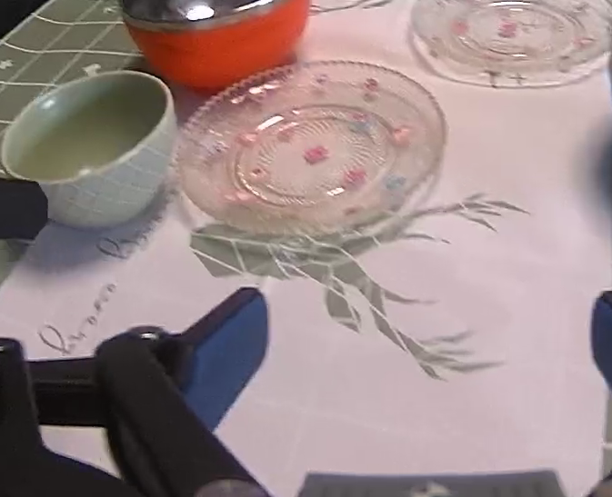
**Question:** i need the depth for point [595, 16]
Give it in centimeters.
**Answer:** 44.2

**Question:** How much extra distance from the camera does point [384, 3] have compared with point [91, 322]? Give it in centimeters.
**Answer:** 18.0

**Question:** is point [210, 0] nearer to camera compared to point [217, 253]
Reply YES or NO.
**Answer:** NO

**Question:** From the camera, how far is point [383, 299]? Give it in centimeters.
**Answer:** 30.1

**Question:** Quick one: depth of point [496, 207]? Give it in centimeters.
**Answer:** 32.9

